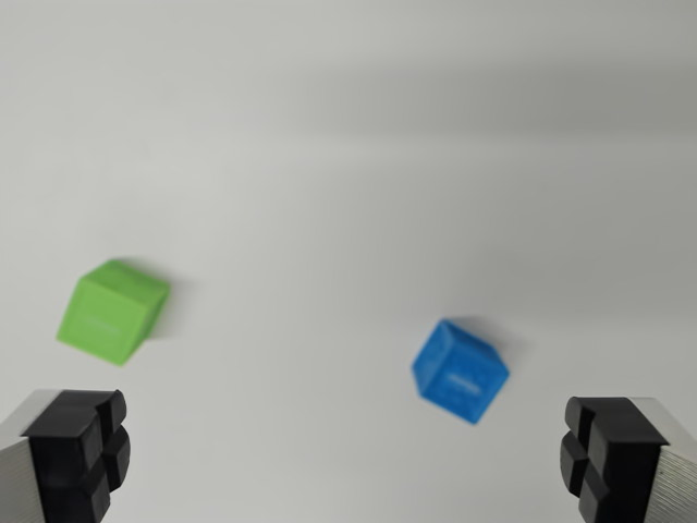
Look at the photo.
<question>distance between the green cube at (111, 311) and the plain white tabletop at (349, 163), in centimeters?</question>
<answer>21.2 centimeters.</answer>
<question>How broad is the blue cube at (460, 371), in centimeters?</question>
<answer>7.2 centimeters.</answer>
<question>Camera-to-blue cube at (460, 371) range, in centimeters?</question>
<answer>43.4 centimeters.</answer>
